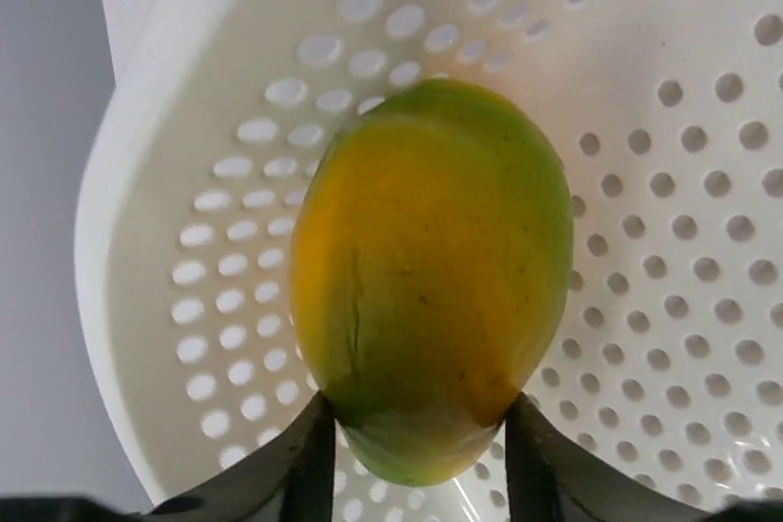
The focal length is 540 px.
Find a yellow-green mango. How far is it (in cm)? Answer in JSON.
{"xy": [432, 245], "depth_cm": 10.7}
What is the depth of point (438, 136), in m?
0.106
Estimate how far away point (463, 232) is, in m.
0.107
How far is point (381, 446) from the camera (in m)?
0.129
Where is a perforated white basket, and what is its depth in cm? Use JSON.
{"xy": [706, 123], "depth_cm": 12.8}
